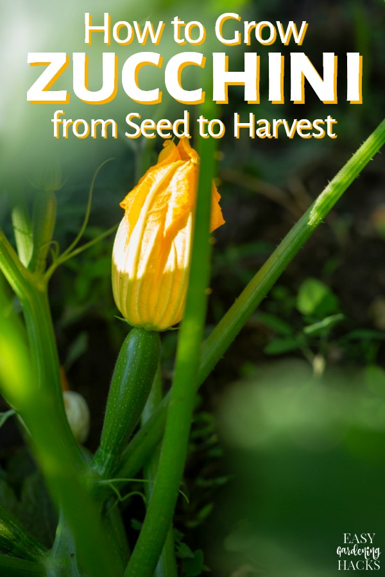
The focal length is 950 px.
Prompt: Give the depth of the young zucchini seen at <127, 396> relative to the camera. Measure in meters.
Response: 0.594

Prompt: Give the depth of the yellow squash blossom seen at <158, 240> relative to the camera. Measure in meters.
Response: 0.568

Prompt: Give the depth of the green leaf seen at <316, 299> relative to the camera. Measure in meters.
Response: 0.794

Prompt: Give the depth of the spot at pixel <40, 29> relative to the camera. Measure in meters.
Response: 0.459

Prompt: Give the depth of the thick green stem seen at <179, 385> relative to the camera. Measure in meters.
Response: 0.491

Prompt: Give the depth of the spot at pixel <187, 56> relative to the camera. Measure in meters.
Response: 0.659

